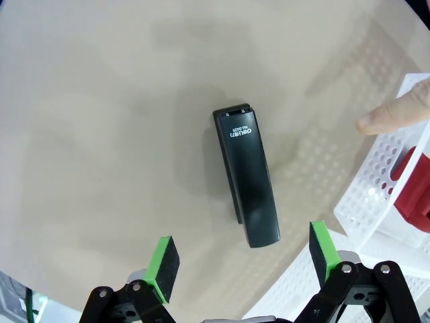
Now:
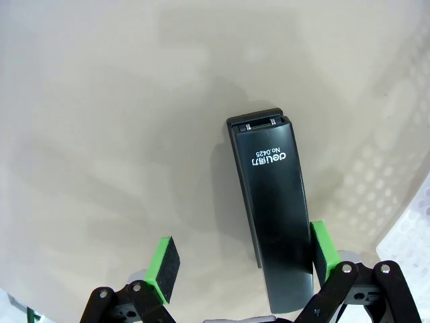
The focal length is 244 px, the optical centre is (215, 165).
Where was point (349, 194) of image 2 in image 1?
[303, 164]
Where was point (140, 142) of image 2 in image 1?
[151, 128]
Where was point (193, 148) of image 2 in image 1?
[189, 131]
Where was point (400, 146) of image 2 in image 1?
[341, 128]
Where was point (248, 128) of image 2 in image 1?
[227, 115]
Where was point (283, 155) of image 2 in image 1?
[249, 130]
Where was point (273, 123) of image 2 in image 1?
[243, 111]
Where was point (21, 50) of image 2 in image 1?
[54, 58]
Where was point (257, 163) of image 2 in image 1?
[234, 136]
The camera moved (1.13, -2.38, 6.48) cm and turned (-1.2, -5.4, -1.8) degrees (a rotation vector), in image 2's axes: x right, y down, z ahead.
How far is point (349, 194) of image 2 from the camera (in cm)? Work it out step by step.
Match in image 1: (303, 164)
Lens distortion: too large to triangulate
Estimated depth ≈ 16.2 cm
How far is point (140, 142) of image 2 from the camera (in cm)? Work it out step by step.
Match in image 1: (151, 128)
Lens distortion: small
Corrected for the turn = (151, 128) rotated by (1.2, 5.4, 1.8) degrees = (176, 122)
Parallax in x = 176 - 140 = 36 px
Pixels from centre = 176 - 215 = -39 px
Depth = (focal length × move right - pixels from centre × move ahead) / parallax = (244 × 1.13 - (-39) × 6.48) / 36 = (275.72 - (-252.72)) / 36 = 528.44 / 36 = 14.7 cm
